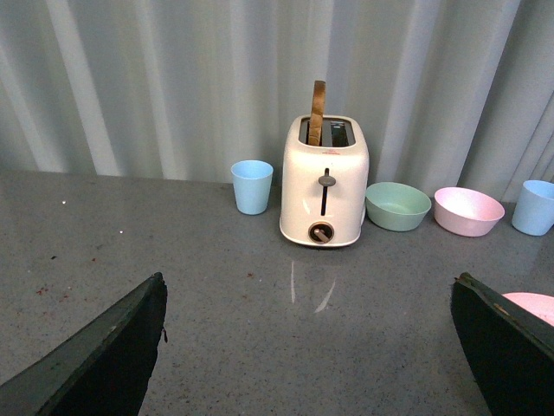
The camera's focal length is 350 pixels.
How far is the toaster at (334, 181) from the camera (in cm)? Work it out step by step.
Real span ≈ 12.6 cm
Opposite edges: (282, 177), (366, 184)
Apparent span = sqrt((366 - 282)^2 + (184 - 177)^2) = 84 px
Distance from the camera = focal length * real span / apparent span = 350 * 12.6 / 84 = 52.5 cm
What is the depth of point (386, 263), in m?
0.55
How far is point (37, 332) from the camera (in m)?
0.42
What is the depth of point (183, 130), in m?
0.73
